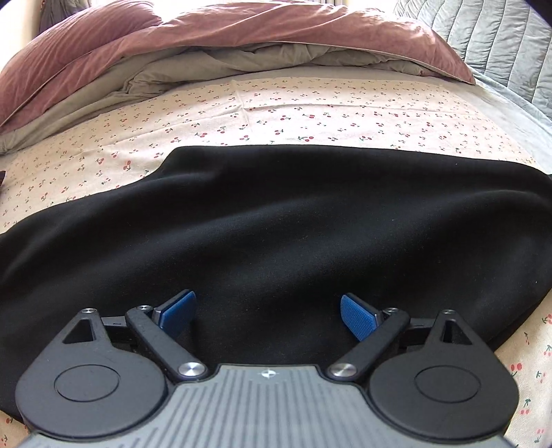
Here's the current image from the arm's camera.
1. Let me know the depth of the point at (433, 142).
29 centimetres
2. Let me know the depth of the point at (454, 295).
14 centimetres
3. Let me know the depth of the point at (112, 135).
34 centimetres
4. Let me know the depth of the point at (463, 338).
7 centimetres
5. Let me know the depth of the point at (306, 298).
15 centimetres
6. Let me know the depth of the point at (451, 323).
8 centimetres
